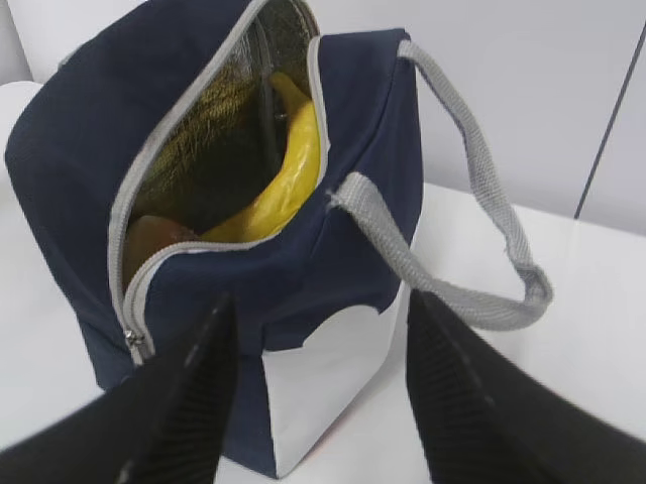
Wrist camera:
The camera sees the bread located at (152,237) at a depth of 29 centimeters.
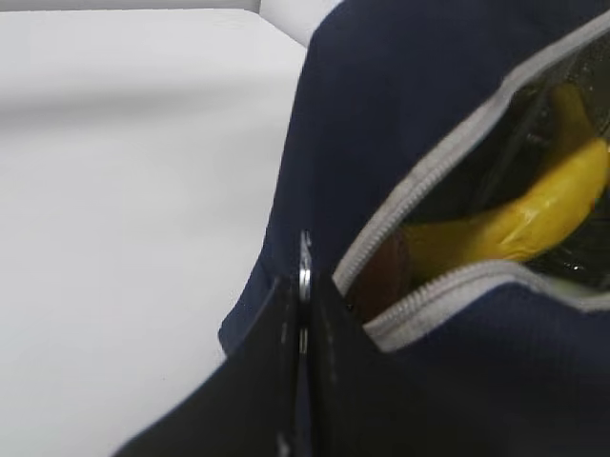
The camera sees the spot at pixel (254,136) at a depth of 47 centimeters.
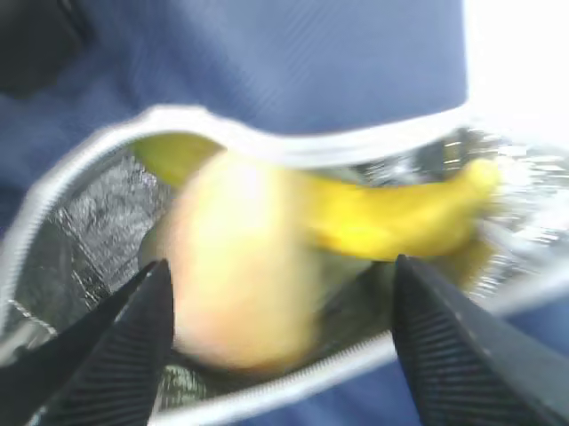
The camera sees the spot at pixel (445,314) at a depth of 9 centimeters.
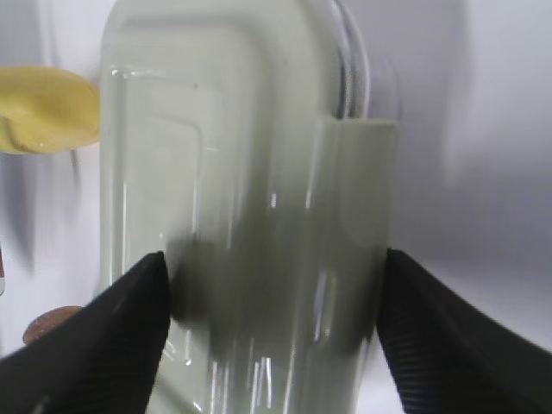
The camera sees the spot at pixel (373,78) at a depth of 14 centimeters.
